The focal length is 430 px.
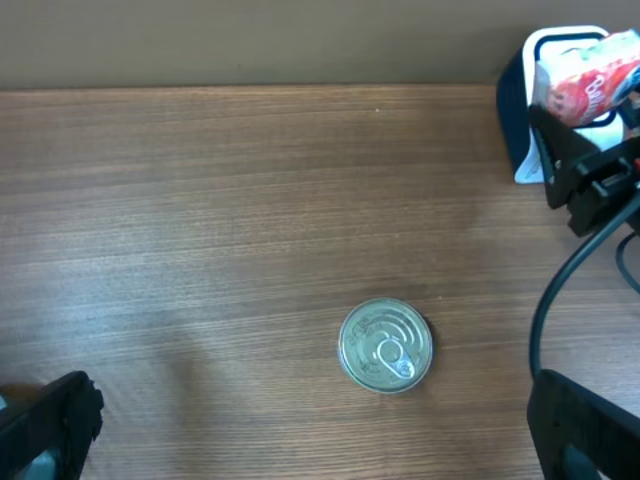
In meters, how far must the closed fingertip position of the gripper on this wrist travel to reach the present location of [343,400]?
0.287

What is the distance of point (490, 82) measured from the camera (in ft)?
1.560

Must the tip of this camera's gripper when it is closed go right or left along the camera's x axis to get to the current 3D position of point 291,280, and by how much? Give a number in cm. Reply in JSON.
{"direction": "left", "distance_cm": 2.4}

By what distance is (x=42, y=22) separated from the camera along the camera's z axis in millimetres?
378

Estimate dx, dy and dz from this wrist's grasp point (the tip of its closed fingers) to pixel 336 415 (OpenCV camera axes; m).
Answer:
(0.016, 0.112, 0.264)

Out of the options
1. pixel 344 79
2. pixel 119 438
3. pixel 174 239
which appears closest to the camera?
pixel 119 438

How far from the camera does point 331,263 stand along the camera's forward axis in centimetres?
40.0

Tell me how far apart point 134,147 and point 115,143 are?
0.020 m

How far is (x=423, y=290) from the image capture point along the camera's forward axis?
396 millimetres

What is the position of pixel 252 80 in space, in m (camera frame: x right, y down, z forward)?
(-0.073, -0.172, 0.465)

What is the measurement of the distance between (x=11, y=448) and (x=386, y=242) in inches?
14.16

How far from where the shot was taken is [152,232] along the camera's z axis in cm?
40.3

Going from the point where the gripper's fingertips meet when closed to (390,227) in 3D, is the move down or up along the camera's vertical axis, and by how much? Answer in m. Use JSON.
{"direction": "up", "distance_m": 0.046}

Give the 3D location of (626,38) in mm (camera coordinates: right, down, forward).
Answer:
(204, -135, 288)

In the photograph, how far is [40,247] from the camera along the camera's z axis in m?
0.393

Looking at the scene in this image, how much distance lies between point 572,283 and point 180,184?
1.260ft

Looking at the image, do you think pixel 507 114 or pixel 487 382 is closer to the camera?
pixel 487 382

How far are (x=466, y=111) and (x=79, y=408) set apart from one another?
0.457 meters

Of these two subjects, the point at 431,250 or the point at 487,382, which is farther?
the point at 431,250

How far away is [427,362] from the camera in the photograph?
1.133ft

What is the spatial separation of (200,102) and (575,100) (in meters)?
0.340

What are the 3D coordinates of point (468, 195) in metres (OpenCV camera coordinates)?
(0.146, -0.044, 0.428)

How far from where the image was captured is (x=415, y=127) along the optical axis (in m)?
0.450

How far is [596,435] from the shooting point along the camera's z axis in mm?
73

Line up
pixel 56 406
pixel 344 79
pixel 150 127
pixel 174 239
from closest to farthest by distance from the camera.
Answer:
pixel 56 406 → pixel 174 239 → pixel 150 127 → pixel 344 79

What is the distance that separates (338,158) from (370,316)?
167 millimetres

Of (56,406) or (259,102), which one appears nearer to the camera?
(56,406)
